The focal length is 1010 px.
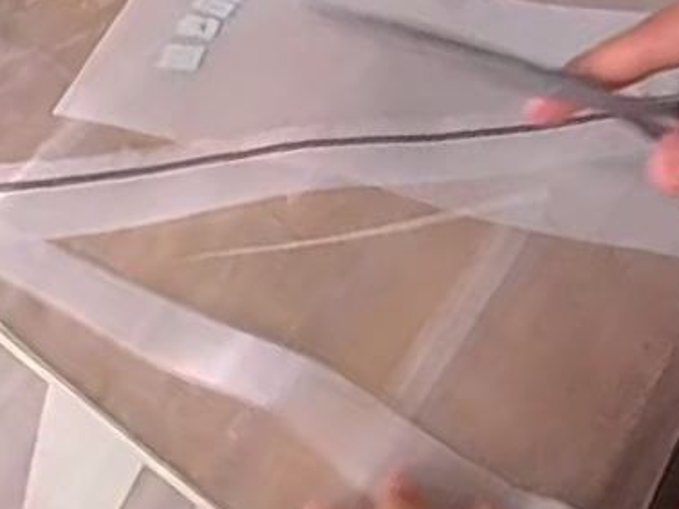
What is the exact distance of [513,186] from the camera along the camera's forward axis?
418 millimetres

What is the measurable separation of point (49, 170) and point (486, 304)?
20.3 cm

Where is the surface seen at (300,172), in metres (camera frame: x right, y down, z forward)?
(-0.016, -0.035, 0.439)

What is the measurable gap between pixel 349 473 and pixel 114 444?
87 millimetres

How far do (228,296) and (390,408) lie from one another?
0.085 metres

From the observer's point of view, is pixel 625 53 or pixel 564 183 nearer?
pixel 625 53

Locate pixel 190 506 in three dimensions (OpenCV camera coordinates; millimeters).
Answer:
(-51, 88, 360)

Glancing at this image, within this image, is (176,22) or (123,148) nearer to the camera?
(123,148)

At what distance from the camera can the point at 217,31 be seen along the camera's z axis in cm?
50.6

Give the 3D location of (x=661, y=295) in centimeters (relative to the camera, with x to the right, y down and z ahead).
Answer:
(12.6, 1.6, 38.3)

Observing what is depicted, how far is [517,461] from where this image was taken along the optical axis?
13.87 inches

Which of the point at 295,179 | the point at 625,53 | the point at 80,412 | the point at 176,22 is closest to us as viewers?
the point at 625,53

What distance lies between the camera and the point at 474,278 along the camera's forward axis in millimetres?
405

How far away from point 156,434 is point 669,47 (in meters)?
0.225

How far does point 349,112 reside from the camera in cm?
45.2

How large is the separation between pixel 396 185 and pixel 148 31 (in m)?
0.164

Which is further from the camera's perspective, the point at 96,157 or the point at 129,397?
the point at 96,157

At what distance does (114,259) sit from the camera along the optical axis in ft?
1.407

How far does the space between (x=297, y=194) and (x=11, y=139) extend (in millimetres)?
138

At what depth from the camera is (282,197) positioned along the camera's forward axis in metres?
0.434

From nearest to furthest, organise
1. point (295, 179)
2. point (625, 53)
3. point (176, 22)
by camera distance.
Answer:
point (625, 53) → point (295, 179) → point (176, 22)

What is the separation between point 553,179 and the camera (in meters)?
0.414

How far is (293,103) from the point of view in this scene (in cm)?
46.4
